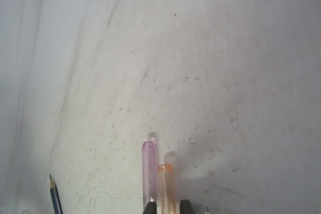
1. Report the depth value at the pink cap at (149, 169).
10.6 centimetres
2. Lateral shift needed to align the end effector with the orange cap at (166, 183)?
0.1 centimetres left
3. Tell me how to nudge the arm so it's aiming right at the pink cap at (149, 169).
1.3 centimetres left; 1.3 centimetres up
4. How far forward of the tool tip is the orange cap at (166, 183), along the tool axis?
1.0 centimetres
